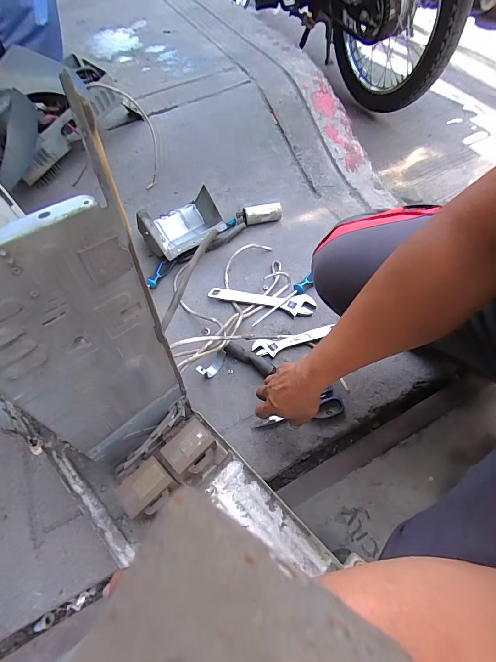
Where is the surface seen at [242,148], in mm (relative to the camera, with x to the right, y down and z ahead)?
(-21, -549, 979)

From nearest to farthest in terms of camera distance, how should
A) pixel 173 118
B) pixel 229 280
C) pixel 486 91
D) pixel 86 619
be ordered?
pixel 86 619 → pixel 229 280 → pixel 173 118 → pixel 486 91

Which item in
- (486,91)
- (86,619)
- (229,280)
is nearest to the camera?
(86,619)

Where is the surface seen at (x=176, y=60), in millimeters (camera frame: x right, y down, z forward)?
(-263, -983, 1177)

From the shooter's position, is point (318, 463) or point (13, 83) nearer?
point (318, 463)

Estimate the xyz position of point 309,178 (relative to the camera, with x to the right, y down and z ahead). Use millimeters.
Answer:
(182, -457, 981)

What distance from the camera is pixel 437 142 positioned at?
126.3 cm

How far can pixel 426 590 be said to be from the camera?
252mm

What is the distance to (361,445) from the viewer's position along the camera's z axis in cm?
61.6

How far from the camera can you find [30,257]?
0.762ft

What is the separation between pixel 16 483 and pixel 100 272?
510 millimetres

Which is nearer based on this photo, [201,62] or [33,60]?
[33,60]

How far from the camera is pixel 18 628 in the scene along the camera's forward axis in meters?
0.456

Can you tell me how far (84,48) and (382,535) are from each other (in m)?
1.907

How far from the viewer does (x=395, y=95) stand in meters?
1.166

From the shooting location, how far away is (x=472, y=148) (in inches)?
48.26

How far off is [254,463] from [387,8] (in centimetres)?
140.4

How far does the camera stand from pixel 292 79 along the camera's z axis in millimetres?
1063

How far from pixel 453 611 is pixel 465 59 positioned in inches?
79.22

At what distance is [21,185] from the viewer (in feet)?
2.722

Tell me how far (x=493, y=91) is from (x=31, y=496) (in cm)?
206.9

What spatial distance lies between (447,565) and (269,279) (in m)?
0.602
